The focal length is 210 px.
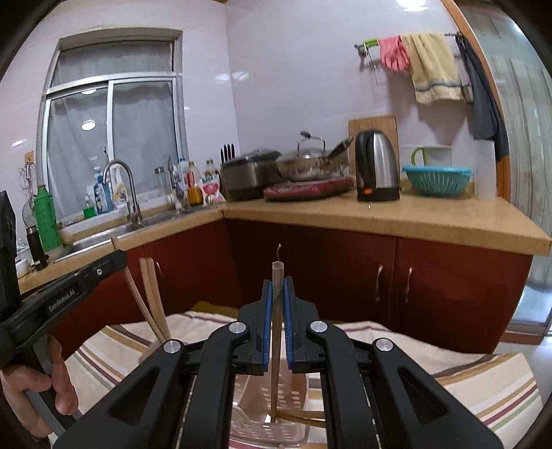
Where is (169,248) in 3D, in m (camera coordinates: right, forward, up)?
(-0.424, 0.764, -0.060)

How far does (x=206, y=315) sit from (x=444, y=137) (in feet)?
3.73

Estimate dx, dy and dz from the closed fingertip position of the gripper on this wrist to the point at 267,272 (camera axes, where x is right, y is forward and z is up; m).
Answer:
(-0.038, 0.709, -0.122)

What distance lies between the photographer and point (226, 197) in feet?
3.85

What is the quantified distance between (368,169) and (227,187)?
71.5cm

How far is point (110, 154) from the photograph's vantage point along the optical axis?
1.00 meters

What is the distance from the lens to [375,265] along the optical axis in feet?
1.61

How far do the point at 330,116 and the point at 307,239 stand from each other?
792 millimetres

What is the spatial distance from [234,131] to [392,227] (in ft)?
5.01

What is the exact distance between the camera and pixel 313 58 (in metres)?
0.93

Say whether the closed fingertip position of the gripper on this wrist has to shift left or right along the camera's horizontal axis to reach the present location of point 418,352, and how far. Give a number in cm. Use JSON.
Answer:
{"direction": "right", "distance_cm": 28.1}

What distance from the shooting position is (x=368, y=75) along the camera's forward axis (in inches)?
30.57

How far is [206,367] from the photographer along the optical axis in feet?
0.18

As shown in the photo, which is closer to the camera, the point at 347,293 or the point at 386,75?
the point at 347,293

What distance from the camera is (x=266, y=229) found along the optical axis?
762 mm

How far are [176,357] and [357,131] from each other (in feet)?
3.65

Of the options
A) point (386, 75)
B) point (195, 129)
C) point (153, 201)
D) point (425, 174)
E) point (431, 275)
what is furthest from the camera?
point (195, 129)

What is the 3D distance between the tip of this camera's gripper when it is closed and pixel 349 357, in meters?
0.07

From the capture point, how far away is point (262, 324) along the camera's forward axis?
0.08 meters

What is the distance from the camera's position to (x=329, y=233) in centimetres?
57.0

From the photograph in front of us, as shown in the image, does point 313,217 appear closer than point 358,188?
Yes

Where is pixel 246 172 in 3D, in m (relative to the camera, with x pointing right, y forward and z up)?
(-0.143, 0.977, 0.290)

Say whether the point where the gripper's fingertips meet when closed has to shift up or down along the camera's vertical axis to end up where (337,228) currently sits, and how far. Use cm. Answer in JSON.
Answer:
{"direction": "up", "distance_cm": 4.8}

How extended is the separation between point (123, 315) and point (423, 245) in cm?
99.5

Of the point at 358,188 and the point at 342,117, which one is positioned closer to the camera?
the point at 358,188

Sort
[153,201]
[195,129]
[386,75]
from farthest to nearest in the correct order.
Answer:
[195,129]
[153,201]
[386,75]

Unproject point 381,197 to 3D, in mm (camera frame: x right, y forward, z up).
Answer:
(322, 590, 110)
